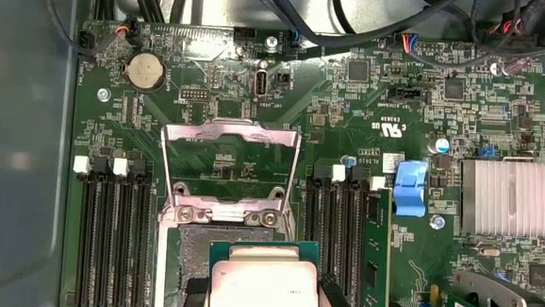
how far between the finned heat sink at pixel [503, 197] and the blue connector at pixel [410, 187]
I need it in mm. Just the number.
49
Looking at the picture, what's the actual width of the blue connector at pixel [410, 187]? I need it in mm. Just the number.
18
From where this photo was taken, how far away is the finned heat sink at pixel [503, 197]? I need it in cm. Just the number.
20.3
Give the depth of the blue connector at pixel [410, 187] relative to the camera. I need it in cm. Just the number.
21.1
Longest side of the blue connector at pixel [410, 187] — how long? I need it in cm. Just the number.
3.1
